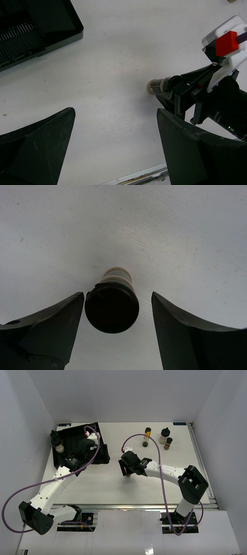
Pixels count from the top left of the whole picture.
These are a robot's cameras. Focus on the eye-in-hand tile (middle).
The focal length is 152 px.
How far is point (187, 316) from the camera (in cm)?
8.9
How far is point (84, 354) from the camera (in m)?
0.236
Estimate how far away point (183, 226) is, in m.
0.198
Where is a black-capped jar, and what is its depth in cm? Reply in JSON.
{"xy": [112, 308], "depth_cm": 10.8}
